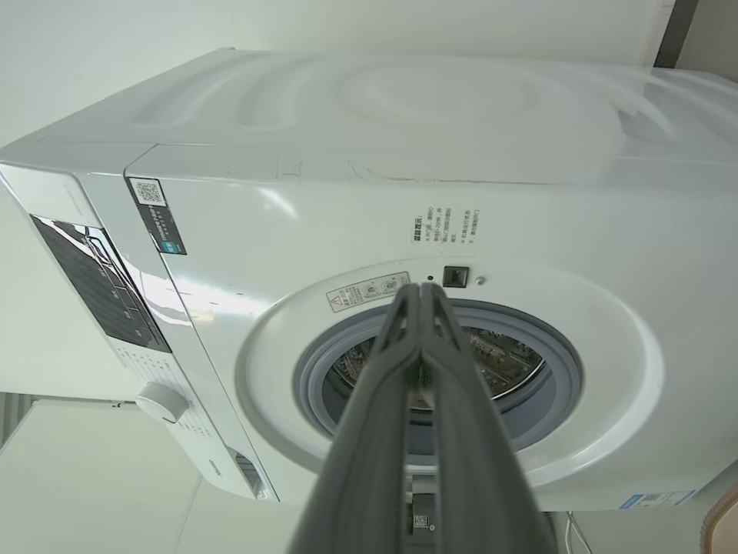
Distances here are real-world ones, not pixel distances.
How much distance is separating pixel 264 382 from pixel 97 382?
1.401 metres

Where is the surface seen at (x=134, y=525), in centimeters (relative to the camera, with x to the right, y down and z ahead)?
(-78.4, 83.6, 133.8)

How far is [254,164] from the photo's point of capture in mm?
286

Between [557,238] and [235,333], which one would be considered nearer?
[557,238]

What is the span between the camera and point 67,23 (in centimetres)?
73.7

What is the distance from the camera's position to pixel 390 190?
0.867 feet

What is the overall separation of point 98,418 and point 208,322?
164.2 centimetres

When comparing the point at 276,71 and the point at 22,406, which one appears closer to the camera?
the point at 276,71

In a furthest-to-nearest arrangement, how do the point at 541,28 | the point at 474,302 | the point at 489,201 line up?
the point at 541,28, the point at 474,302, the point at 489,201

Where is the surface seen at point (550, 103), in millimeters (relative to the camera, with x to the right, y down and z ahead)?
(214, -205, 419)

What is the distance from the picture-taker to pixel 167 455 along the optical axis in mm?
1495

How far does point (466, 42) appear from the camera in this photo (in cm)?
69.2

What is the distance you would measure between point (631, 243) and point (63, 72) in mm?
1039

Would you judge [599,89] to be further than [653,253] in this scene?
Yes

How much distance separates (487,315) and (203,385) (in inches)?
12.93

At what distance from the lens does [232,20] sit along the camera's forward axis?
71.2 centimetres

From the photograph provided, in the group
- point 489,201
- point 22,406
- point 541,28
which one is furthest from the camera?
point 22,406

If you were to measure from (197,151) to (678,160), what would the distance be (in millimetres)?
387

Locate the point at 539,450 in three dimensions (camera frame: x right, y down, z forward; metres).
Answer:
(0.246, 0.252, 0.521)

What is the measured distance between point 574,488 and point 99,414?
1.783 meters

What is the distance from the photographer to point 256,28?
71.5 centimetres

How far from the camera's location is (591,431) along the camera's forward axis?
476 mm

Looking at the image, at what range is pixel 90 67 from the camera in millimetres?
788
